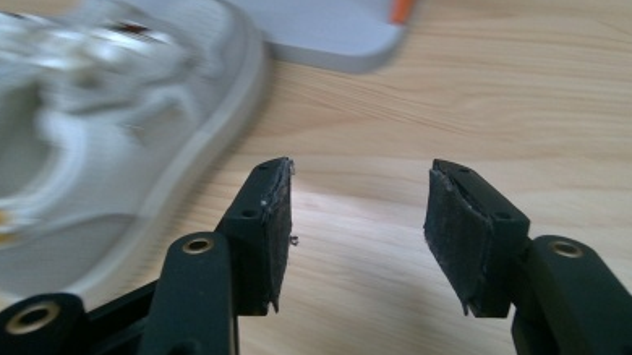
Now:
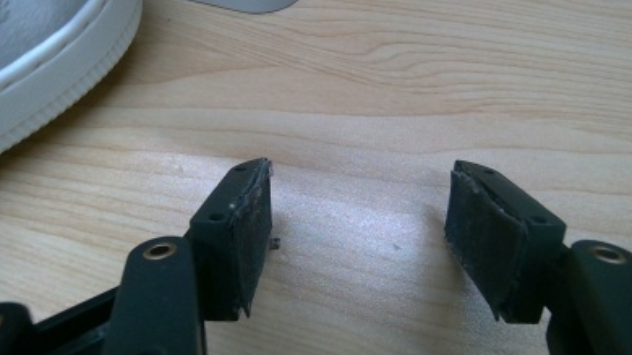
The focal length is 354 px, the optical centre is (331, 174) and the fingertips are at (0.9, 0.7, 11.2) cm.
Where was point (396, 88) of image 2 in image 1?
[483, 136]
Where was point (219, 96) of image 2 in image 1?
[335, 145]
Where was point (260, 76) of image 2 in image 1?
[367, 128]
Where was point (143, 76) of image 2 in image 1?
[275, 130]
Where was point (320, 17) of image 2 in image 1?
[412, 74]
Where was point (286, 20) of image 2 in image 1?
[384, 78]
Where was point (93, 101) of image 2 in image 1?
[235, 149]
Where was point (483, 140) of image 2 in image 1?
[564, 181]
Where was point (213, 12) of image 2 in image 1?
[326, 74]
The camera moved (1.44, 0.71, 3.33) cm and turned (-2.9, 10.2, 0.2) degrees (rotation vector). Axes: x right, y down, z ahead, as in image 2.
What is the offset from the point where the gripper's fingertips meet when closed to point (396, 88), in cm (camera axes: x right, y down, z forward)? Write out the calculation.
Match in image 1: (483, 136)
Lens distortion: small
With the camera's turn undone = (483, 136) rotated by (2.9, -10.2, -0.2) degrees = (414, 120)
Disparity in y = 120 - 88 = 32 px
Pixels from centre = 120 - 174 = -54 px
Depth = (focal length * move down - pixels from centre * move ahead) / disparity = (354 * 0.71 - (-54) * 3.33) / 32 = (251.34 - (-179.82)) / 32 = 431.16 / 32 = 13.5 cm
Right of the camera = (x - centre x) * depth / focal length = (396 - 331) * 13.5 / 354 = 2.5 cm
Down from the camera = (y - centre y) * depth / focal length = (88 - 174) * 13.5 / 354 = -3.3 cm
Offset = (right, down, depth) - fingertips = (2.5, -3.3, 13.5) - (0.9, 0.7, 11.2) = (1.6, -4.0, 2.3) cm
Between the fingers? no
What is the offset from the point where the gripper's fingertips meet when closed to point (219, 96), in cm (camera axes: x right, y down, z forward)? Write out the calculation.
Match in image 1: (335, 145)
Lens distortion: small
With the camera's turn undone = (335, 145) rotated by (2.9, -10.2, -0.2) degrees = (271, 126)
Disparity in x = 271 - 219 = 52 px
Pixels from centre = 271 - 331 = -60 px
Depth = (focal length * move right - pixels from centre * move ahead) / disparity = (354 * 1.44 - (-60) * 3.33) / 52 = (509.76 - (-199.8)) / 52 = 709.56 / 52 = 13.6 cm
Right of the camera = (x - centre x) * depth / focal length = (219 - 331) * 13.6 / 354 = -4.3 cm
Down from the camera = (y - centre y) * depth / focal length = (96 - 174) * 13.6 / 354 = -3.0 cm
Offset = (right, down, depth) - fingertips = (-4.3, -3.0, 13.6) - (0.9, 0.7, 11.2) = (-5.2, -3.7, 2.4) cm
Between the fingers? no
